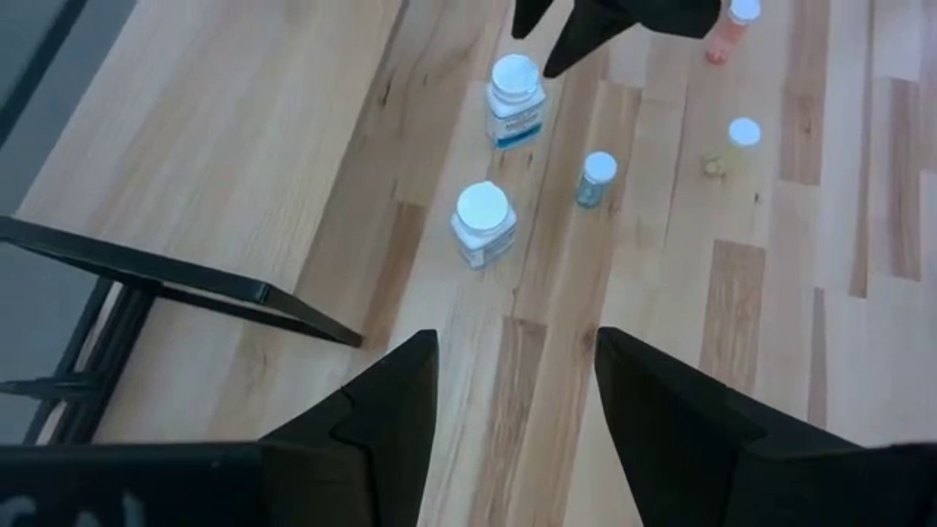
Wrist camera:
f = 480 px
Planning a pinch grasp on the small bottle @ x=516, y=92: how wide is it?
0.050 m

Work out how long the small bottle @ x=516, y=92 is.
0.085 m

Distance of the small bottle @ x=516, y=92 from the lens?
0.394 m

